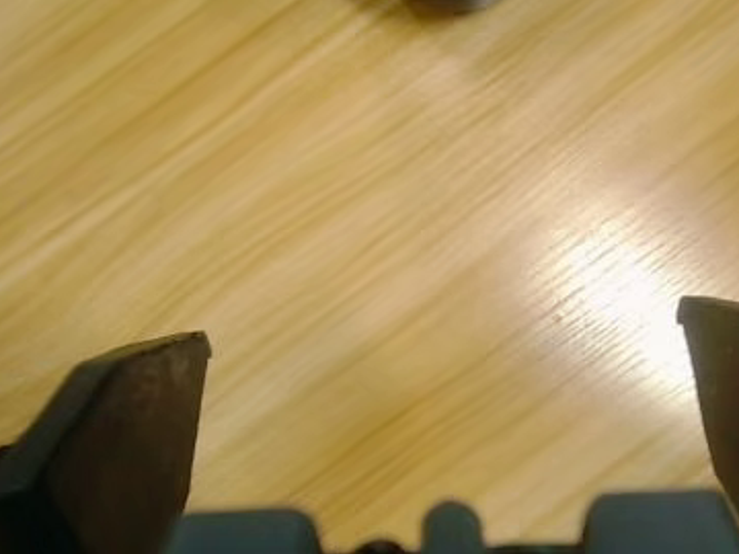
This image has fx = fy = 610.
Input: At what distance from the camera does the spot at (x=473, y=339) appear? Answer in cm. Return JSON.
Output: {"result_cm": 22.8}
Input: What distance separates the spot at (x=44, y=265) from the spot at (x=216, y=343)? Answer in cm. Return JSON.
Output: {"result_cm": 6.4}
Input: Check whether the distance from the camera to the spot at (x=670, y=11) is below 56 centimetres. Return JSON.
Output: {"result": true}
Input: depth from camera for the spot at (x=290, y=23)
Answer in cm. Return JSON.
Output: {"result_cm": 23.8}
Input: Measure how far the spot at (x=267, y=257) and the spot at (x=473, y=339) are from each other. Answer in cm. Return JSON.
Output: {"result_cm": 8.2}
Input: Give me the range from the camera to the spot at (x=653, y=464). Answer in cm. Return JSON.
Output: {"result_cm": 22.4}
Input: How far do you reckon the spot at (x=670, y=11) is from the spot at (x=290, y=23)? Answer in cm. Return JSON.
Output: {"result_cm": 14.3}
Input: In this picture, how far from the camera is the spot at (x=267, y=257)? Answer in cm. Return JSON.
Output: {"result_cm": 23.1}
